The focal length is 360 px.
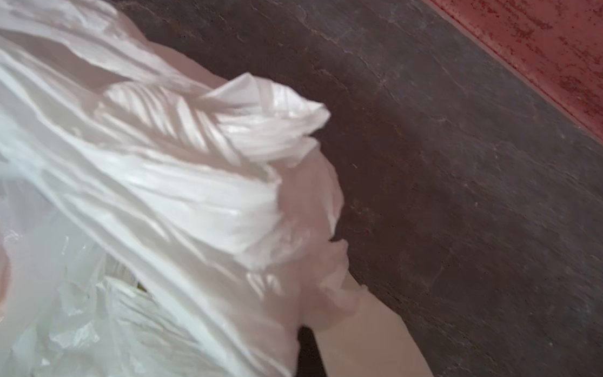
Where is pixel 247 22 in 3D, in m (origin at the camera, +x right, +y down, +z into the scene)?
(-0.059, -0.170, 0.380)

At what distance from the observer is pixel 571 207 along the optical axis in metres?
0.356

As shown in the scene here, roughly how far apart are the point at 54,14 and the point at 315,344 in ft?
0.312

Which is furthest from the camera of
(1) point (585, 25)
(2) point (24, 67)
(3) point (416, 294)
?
(1) point (585, 25)

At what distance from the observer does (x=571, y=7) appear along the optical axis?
0.348 meters

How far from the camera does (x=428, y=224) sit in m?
0.330

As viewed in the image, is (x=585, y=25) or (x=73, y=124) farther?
(x=585, y=25)

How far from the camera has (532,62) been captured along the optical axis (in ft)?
1.346

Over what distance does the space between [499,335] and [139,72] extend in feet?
1.056

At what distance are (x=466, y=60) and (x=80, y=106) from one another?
0.415 metres

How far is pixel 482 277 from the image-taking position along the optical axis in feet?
1.050

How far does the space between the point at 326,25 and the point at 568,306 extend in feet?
1.089

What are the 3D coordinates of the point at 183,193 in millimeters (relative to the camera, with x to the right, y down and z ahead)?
(-26, 1, 81)

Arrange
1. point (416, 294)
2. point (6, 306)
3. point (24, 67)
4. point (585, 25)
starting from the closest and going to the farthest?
point (24, 67) < point (6, 306) < point (416, 294) < point (585, 25)

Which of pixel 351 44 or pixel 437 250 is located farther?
pixel 351 44

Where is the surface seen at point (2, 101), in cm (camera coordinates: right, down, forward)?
(-6.9, -1.9, 8.0)

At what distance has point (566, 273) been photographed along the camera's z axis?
0.332 m

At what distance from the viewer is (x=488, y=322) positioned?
308 mm

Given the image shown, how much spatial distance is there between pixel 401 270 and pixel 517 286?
100 mm

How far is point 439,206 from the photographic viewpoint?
33.7 centimetres

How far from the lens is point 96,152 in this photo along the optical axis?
78 mm

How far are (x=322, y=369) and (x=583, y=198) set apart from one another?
38.3 centimetres

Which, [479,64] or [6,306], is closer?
[6,306]
